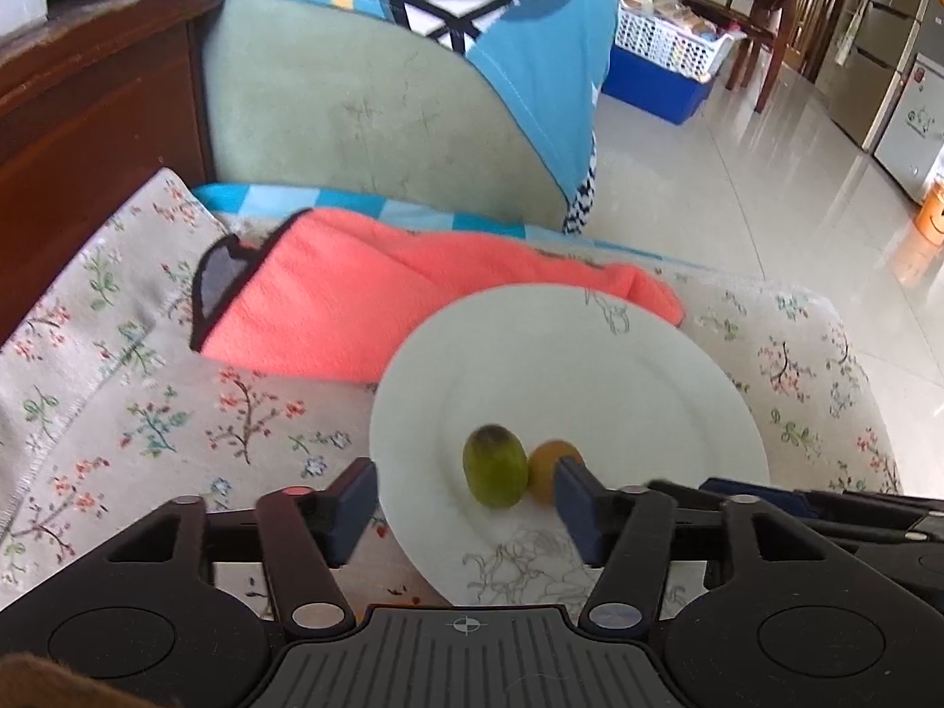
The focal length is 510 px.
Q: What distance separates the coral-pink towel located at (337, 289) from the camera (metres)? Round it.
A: 0.27
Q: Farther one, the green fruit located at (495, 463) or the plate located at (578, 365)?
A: plate
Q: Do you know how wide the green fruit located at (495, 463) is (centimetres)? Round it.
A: 3
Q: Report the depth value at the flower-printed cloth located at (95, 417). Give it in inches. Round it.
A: 9
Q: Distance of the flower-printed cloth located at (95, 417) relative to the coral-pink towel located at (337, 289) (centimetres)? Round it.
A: 16
